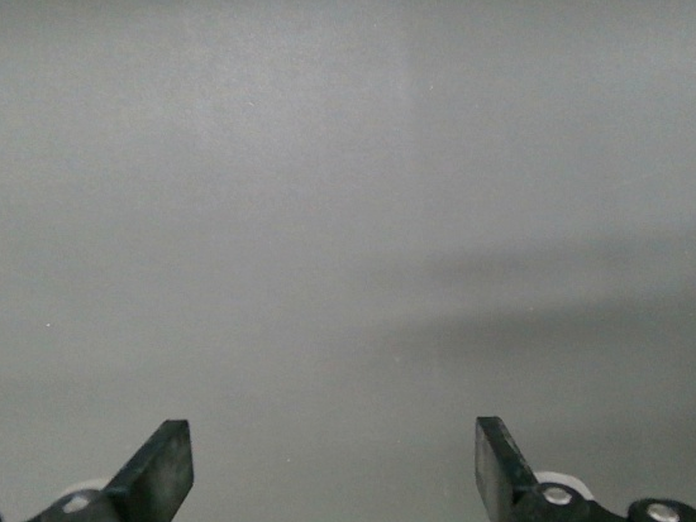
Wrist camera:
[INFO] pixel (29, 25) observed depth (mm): 498
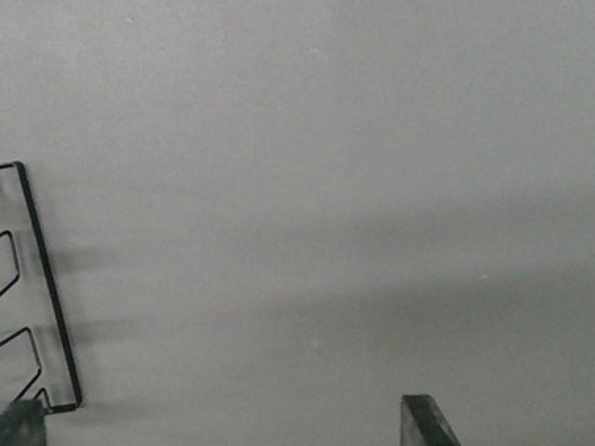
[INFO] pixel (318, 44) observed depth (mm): 488
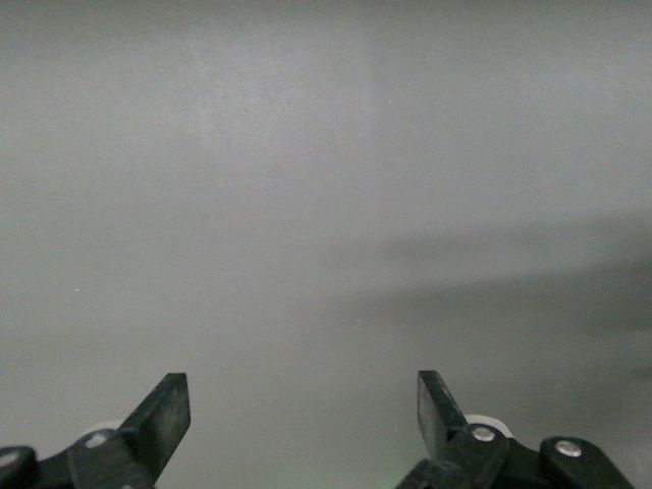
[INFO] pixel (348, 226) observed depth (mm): 522
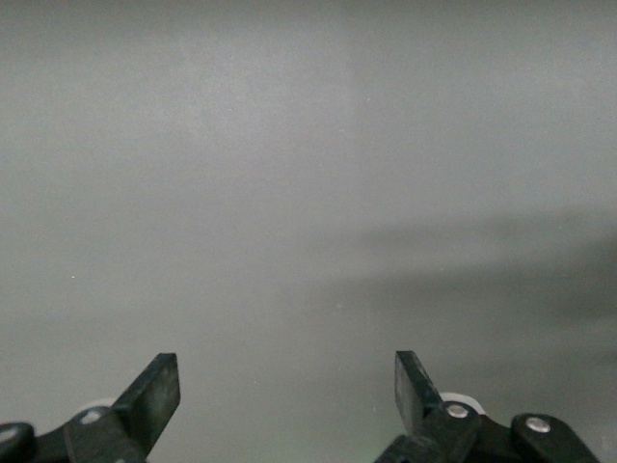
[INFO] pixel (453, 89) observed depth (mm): 481
